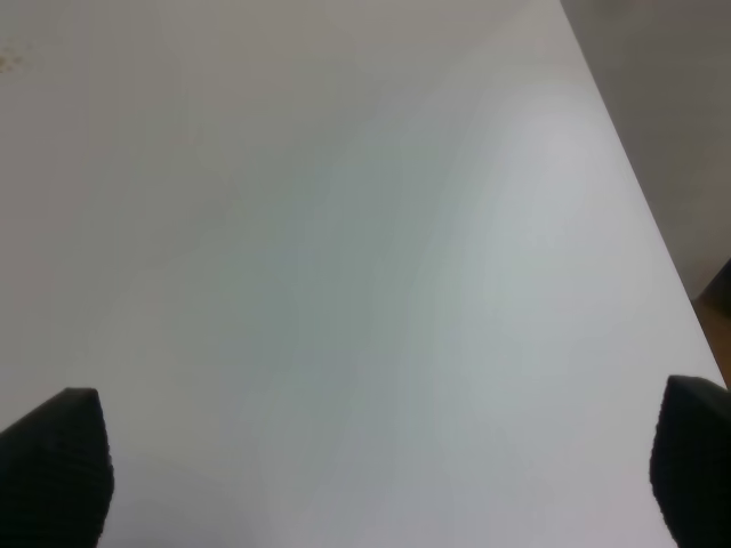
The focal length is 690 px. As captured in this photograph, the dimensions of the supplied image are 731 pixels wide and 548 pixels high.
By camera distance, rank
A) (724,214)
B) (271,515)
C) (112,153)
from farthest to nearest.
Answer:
1. (724,214)
2. (112,153)
3. (271,515)

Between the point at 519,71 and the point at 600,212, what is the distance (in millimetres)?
170

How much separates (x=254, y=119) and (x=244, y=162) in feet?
0.159

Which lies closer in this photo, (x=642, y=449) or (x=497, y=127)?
(x=642, y=449)

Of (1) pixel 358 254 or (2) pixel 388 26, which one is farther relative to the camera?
(2) pixel 388 26

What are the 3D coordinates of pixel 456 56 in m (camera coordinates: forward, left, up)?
(0.598, -0.081, 0.192)

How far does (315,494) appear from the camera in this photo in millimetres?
345

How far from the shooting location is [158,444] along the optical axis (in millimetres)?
356

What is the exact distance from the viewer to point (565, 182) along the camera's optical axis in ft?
1.659

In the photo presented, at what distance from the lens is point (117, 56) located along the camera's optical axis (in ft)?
1.810

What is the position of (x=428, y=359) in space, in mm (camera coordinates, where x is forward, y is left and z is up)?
(401, -38, -47)

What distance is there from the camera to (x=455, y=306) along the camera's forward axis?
1.400ft

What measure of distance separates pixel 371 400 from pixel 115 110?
0.979ft

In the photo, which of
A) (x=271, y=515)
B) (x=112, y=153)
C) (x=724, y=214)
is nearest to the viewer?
(x=271, y=515)

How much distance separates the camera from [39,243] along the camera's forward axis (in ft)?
1.413

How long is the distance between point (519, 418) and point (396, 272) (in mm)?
120

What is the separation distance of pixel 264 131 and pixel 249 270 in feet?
0.436

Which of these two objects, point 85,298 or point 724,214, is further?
point 724,214

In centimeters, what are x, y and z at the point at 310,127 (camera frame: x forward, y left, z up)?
(52.4, 4.0, 11.5)

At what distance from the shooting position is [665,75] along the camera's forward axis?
1360mm

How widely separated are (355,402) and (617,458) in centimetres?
14.2

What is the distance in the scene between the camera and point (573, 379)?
1.309 ft

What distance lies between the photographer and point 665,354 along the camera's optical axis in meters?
0.413
